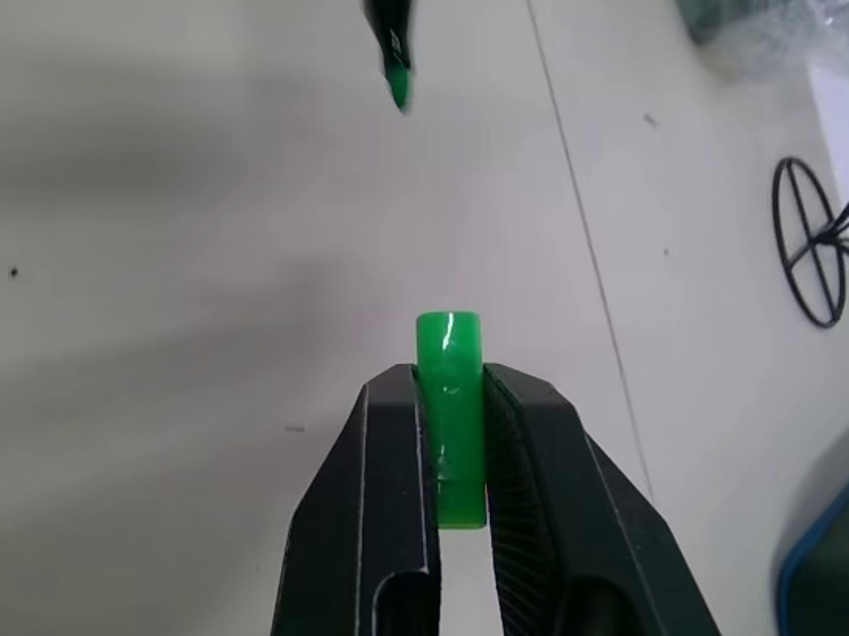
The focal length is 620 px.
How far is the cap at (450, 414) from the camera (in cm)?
9.5
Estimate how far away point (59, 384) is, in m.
0.134
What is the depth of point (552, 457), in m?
0.069
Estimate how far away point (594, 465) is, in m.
0.068
